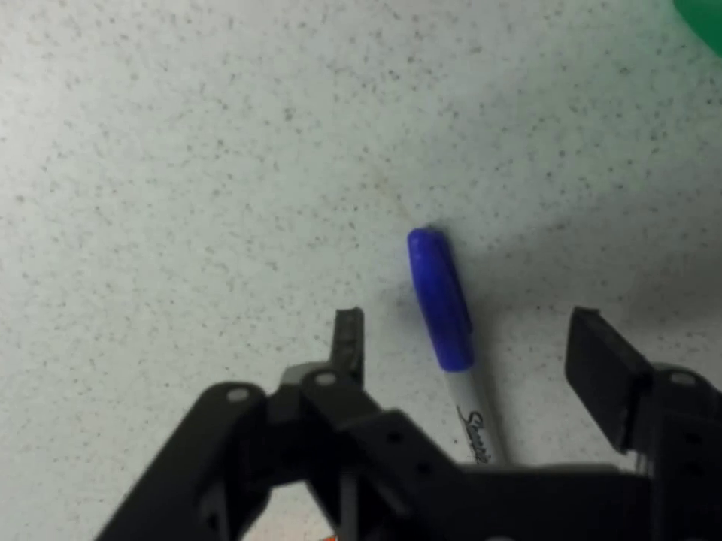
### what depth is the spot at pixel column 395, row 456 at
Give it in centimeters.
9.1

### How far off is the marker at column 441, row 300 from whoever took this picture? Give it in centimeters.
18.0

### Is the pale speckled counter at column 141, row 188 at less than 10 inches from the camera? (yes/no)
yes

